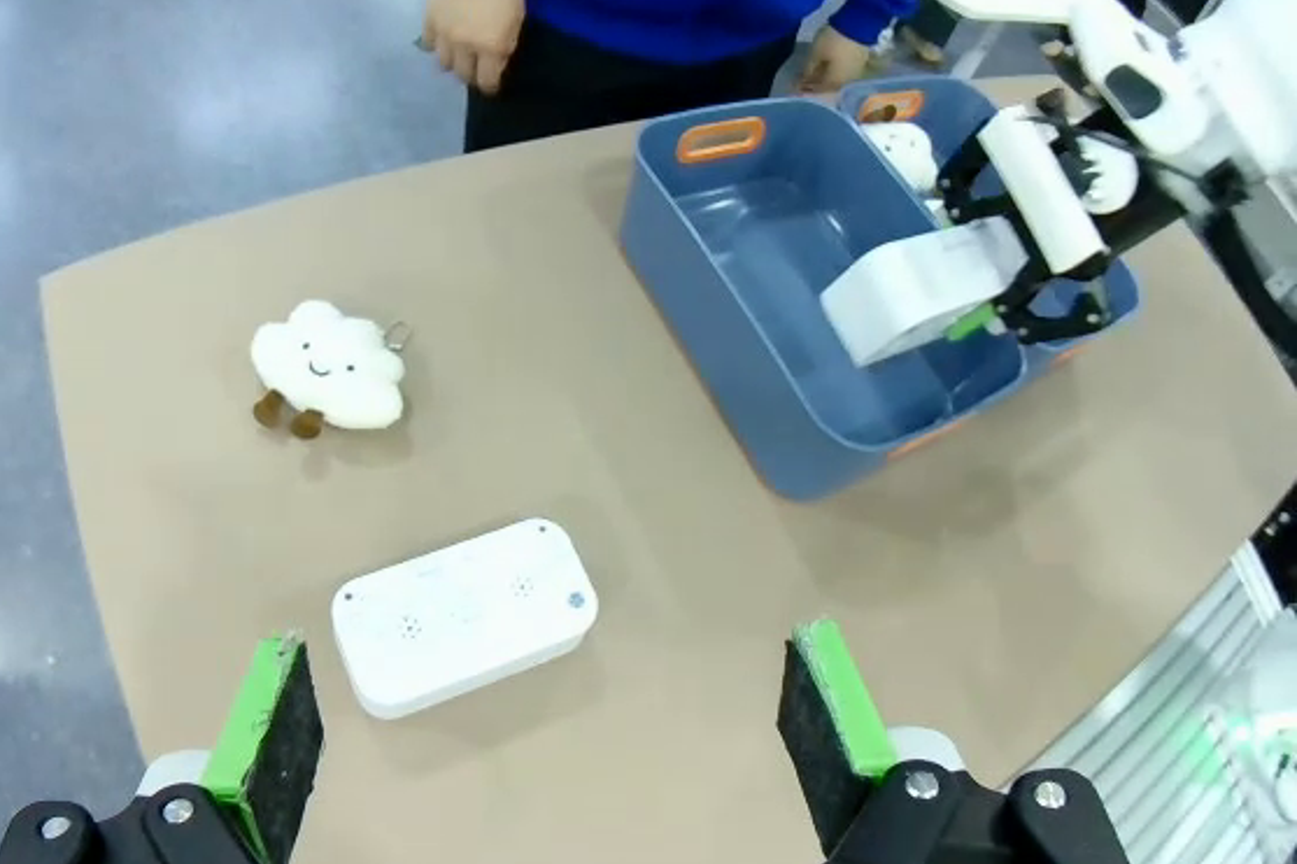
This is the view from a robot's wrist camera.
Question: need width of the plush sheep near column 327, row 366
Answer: 9.0 centimeters.

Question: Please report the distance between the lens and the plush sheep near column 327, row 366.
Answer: 49.5 centimeters.

